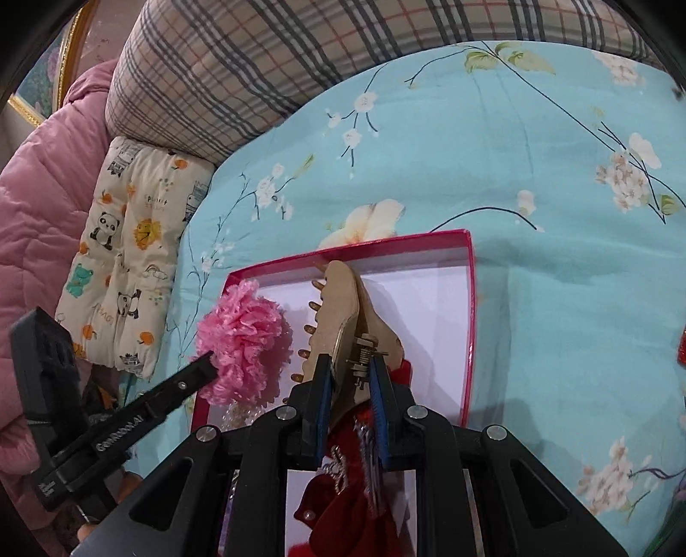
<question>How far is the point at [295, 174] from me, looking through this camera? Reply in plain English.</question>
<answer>From the look of it, the point at [295, 174] is 23.9 cm from the camera.</answer>
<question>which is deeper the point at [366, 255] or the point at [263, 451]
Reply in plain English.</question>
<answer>Between the point at [366, 255] and the point at [263, 451], the one lying at greater depth is the point at [366, 255].</answer>
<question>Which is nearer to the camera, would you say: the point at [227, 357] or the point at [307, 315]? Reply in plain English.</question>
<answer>In this photo, of the point at [227, 357] and the point at [307, 315], the one closer to the camera is the point at [227, 357].</answer>
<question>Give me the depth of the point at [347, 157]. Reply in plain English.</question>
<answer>From the lens, the point at [347, 157] is about 20.3 cm away.</answer>
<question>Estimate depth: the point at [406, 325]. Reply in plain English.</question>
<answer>The point at [406, 325] has a depth from the camera of 15.0 cm.</answer>
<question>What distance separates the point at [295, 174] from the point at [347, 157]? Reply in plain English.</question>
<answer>The direct distance between the point at [295, 174] and the point at [347, 157] works out to 6.3 cm.</answer>
